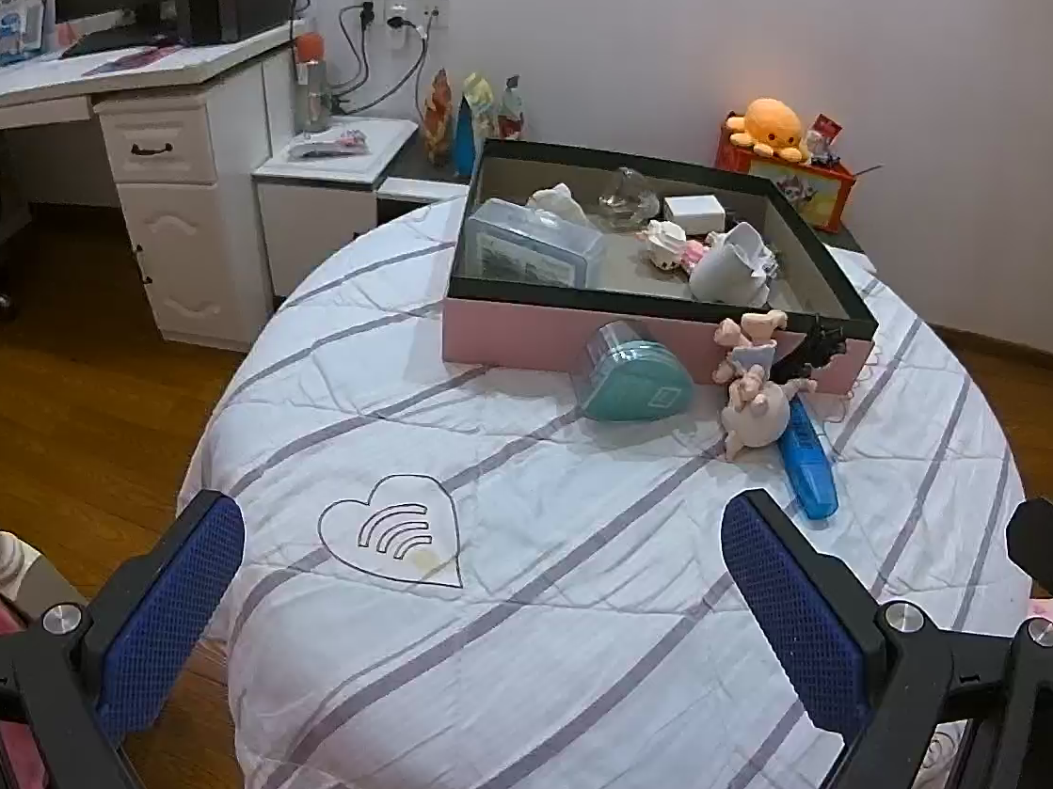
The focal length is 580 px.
For the pink figurine versus the white cup in the camera frame, the vertical direction is down.
The direction the pink figurine must move sideways to be horizontally centred in the image is left.
In this photo, the way the white striped cover seen at 539,603 must go, left or right, to reach the white cup is right.
The answer for where the pink figurine is vertically in the image relative to the plush octopus is down.
